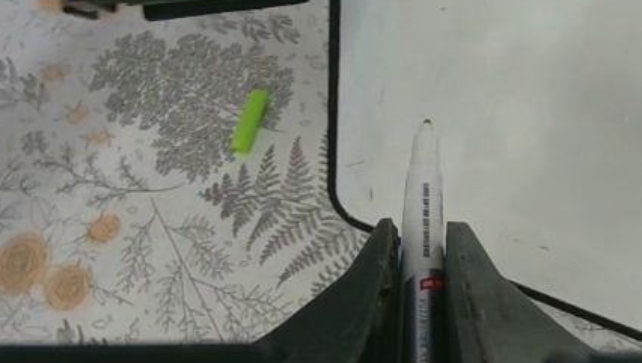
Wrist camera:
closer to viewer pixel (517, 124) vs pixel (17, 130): pixel (517, 124)
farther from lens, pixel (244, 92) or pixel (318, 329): pixel (244, 92)
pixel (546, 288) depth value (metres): 0.31
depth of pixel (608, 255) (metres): 0.28
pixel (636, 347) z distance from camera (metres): 0.31
